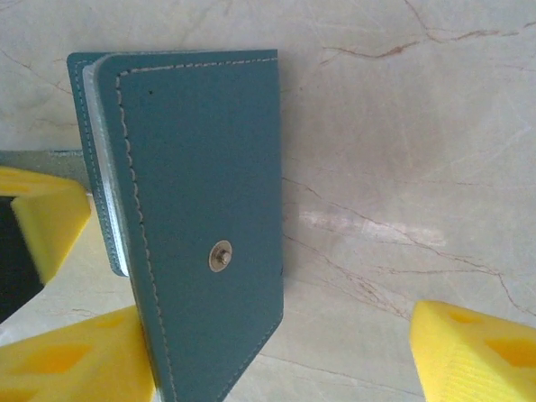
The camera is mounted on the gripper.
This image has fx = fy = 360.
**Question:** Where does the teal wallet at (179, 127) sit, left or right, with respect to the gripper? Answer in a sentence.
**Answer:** That's left.

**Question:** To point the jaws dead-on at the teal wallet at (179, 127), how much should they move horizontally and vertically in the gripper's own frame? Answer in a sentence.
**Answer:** The gripper should go 23 millimetres to the left and 50 millimetres up.

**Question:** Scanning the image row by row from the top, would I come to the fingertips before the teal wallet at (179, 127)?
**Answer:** No.

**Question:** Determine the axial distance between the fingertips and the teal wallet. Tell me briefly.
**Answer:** 7 millimetres more.

